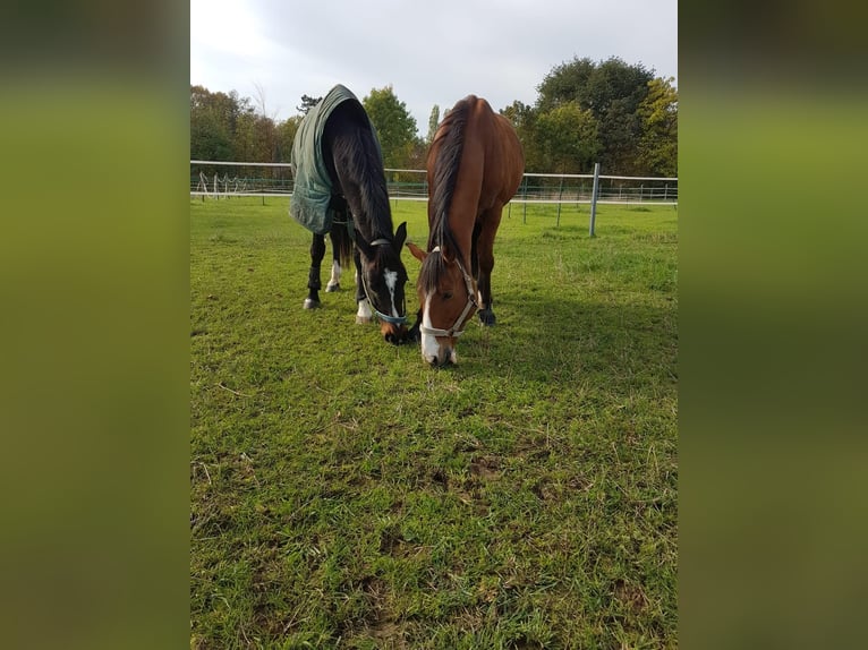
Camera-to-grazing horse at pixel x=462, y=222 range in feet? 10 ft.
